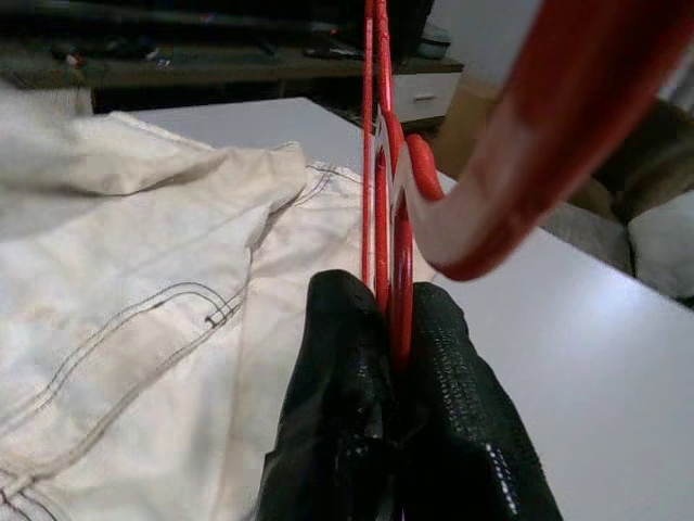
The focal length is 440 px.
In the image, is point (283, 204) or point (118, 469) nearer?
point (118, 469)

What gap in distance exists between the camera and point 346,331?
2.72 inches

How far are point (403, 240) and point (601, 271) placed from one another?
52.6 centimetres

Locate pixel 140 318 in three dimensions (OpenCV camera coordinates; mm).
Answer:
(-132, 39, 284)

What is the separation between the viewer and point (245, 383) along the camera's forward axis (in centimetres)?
27.2

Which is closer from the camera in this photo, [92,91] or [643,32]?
[643,32]

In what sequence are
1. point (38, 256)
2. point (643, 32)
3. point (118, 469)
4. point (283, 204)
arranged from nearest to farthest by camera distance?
point (643, 32) < point (118, 469) < point (38, 256) < point (283, 204)

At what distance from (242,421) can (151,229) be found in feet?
0.618

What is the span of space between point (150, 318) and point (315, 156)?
33.8 centimetres

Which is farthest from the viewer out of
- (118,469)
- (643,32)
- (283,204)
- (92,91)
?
(92,91)

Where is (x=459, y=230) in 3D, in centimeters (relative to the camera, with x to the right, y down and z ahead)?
(1.7, -0.4, 6.4)

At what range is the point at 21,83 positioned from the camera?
0.820 m

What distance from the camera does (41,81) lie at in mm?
838

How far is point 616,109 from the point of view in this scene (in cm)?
5.4

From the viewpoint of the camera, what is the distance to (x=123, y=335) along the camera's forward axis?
0.273 m

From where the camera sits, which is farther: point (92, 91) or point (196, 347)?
point (92, 91)

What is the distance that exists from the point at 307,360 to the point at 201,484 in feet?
0.636

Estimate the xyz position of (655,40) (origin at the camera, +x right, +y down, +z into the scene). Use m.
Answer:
(0.037, -0.026, 0.051)

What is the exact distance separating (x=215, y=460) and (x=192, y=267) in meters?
0.151

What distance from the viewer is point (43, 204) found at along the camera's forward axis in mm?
352

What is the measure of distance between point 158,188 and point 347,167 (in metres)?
0.244

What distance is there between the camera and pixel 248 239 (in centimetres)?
36.6

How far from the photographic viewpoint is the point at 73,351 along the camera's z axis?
258 mm
